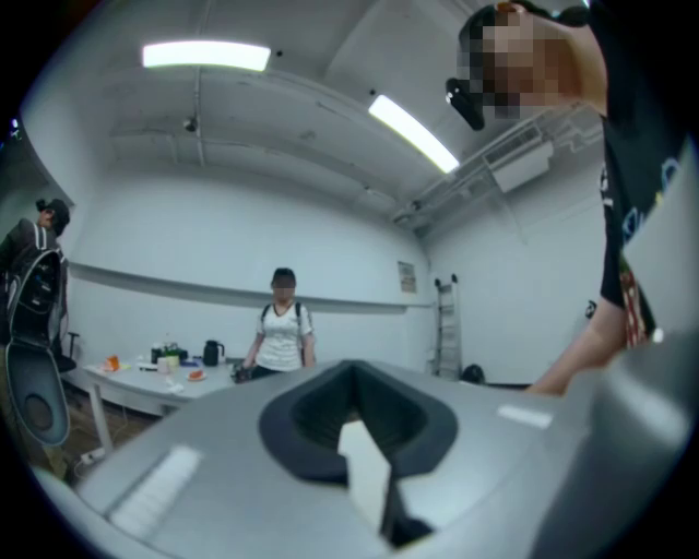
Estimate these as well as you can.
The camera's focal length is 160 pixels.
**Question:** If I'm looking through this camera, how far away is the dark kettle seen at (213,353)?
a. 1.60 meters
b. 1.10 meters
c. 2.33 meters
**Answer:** b

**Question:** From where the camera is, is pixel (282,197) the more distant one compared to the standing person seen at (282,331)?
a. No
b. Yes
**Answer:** b

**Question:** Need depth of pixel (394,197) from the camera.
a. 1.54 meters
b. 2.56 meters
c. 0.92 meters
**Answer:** b

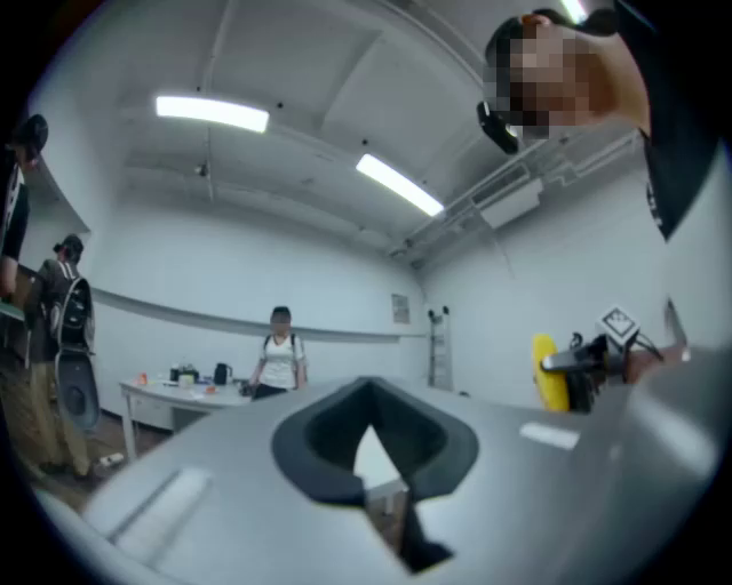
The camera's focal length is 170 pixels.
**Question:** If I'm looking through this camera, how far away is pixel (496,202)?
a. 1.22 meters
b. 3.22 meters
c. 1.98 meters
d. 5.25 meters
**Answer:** c

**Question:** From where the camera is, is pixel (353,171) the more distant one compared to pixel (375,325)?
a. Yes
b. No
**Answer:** b

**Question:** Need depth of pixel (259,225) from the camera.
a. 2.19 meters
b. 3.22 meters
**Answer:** a

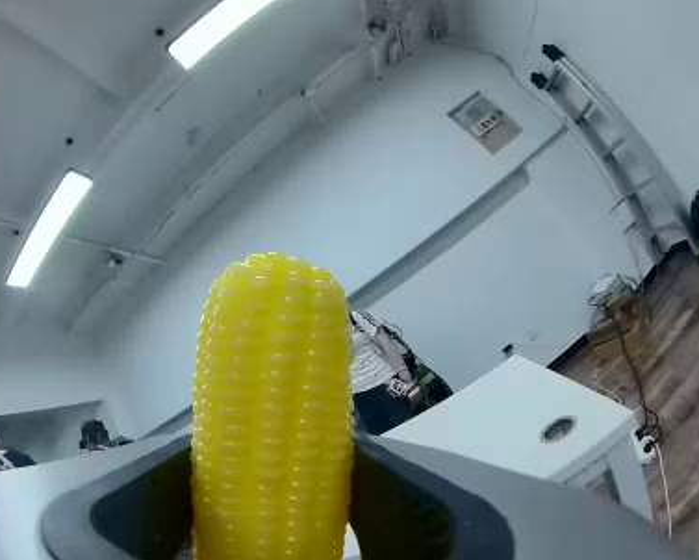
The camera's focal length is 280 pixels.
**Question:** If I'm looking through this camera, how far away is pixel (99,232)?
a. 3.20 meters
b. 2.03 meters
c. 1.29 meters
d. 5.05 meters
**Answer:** b

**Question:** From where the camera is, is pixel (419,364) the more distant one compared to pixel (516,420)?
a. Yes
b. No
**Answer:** a

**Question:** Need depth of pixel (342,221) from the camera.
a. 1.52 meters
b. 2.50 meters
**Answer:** b

